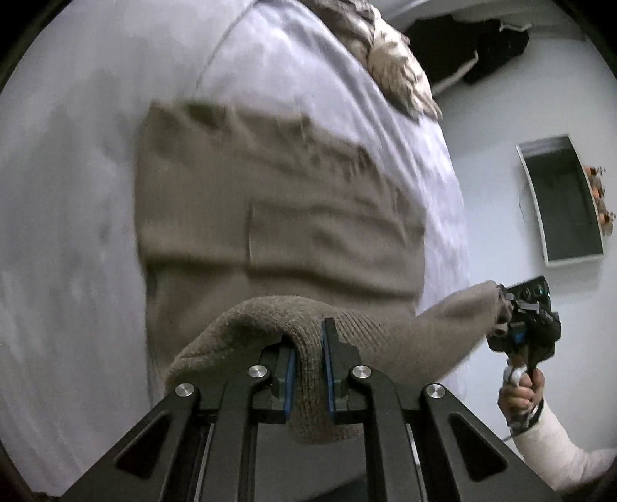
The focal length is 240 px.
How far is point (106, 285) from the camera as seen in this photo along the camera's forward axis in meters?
0.151

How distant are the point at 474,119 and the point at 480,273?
1.023 metres

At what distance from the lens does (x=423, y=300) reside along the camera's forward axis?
0.494 metres

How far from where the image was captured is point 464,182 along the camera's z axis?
3.850 ft

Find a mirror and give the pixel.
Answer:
[567,201]

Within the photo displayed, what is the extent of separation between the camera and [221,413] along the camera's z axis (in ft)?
0.184

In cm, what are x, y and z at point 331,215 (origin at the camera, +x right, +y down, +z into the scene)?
(3.6, -6.7, 34.1)

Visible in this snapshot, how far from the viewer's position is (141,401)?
0.493 feet

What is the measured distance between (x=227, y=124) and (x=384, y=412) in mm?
313

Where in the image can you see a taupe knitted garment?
(269, 216)

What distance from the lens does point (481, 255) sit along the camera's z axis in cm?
108.4

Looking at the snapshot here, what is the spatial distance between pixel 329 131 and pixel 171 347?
38.9 cm

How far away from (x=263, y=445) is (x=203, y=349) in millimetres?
209

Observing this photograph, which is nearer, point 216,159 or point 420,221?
point 216,159

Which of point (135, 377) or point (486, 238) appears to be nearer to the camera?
point (135, 377)

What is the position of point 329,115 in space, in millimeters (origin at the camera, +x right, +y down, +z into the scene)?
(41, -264, 370)

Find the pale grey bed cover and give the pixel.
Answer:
[69, 192]

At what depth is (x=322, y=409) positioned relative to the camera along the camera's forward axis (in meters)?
0.094

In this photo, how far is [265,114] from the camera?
29.1 centimetres

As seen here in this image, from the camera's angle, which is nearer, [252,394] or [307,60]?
[252,394]
